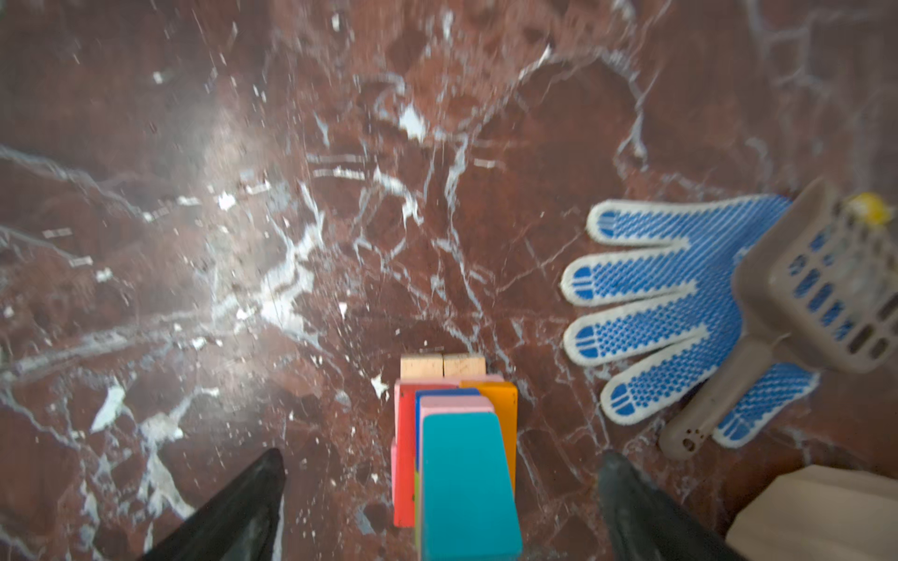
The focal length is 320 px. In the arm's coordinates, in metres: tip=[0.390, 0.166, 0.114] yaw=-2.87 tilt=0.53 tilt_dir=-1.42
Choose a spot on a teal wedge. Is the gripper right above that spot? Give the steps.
Teal wedge: at (467, 485)
Where the gripper would land: (429, 431)
Offset right in the picture ≈ 0.013 m
Offset up in the picture ≈ -0.014 m
Picture right, in the arm's axes = (cos(yaw), sin(yaw)) = (cos(-2.87), sin(-2.87)) = (-0.963, -0.268)
Picture up, in the arm's axes = (-sin(yaw), cos(yaw)) = (0.268, -0.963)
Move = offset right × picture right + offset up × picture up = 0.013 × (-0.963, -0.268) + (-0.014) × (0.268, -0.963) = (-0.016, 0.010) m
New position = tip + move = (0.390, 0.166) + (-0.016, 0.010) = (0.374, 0.176) m
Length of the move = √((-0.016)² + 0.010²) = 0.019 m
Lined up (within 0.02 m)? 0.019 < 0.02, so yes
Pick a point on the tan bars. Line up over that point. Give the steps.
Tan bars: at (442, 365)
Where the gripper would land: (429, 431)
Offset right in the picture ≈ 0.011 m
Offset up in the picture ≈ 0.011 m
Picture right, in the arm's axes = (cos(yaw), sin(yaw)) = (cos(-2.87), sin(-2.87)) = (-0.963, -0.268)
Picture up, in the arm's axes = (-sin(yaw), cos(yaw)) = (0.268, -0.963)
Move = offset right × picture right + offset up × picture up = 0.011 × (-0.963, -0.268) + 0.011 × (0.268, -0.963) = (-0.008, -0.014) m
New position = tip + move = (0.390, 0.166) + (-0.008, -0.014) = (0.382, 0.152) m
Length of the move = √((-0.008)² + (-0.014)²) = 0.016 m
Already lined up (within 0.02 m)? 0.016 < 0.02, so yes
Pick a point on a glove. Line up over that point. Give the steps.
Glove: at (681, 311)
Where the gripper would land: (429, 431)
Offset right in the picture ≈ 0.166 m
Offset up in the picture ≈ 0.039 m
Picture right, in the arm's axes = (cos(yaw), sin(yaw)) = (cos(-2.87), sin(-2.87)) = (-0.963, -0.268)
Picture up, in the arm's axes = (-sin(yaw), cos(yaw)) = (0.268, -0.963)
Move = offset right × picture right + offset up × picture up = 0.166 × (-0.963, -0.268) + 0.039 × (0.268, -0.963) = (-0.149, -0.082) m
New position = tip + move = (0.390, 0.166) + (-0.149, -0.082) = (0.241, 0.084) m
Length of the move = √((-0.149)² + (-0.082)²) = 0.170 m
Already lined up (within 0.02 m)? 0.170 ≥ 0.02, so no
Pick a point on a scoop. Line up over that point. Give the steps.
Scoop: at (801, 300)
Where the gripper would land: (429, 431)
Offset right in the picture ≈ 0.219 m
Offset up in the picture ≈ 0.046 m
Picture right, in the arm's axes = (cos(yaw), sin(yaw)) = (cos(-2.87), sin(-2.87)) = (-0.963, -0.268)
Picture up, in the arm's axes = (-sin(yaw), cos(yaw)) = (0.268, -0.963)
Move = offset right × picture right + offset up × picture up = 0.219 × (-0.963, -0.268) + 0.046 × (0.268, -0.963) = (-0.199, -0.103) m
New position = tip + move = (0.390, 0.166) + (-0.199, -0.103) = (0.191, 0.063) m
Length of the move = √((-0.199)² + (-0.103)²) = 0.224 m
Already lined up (within 0.02 m)? 0.224 ≥ 0.02, so no
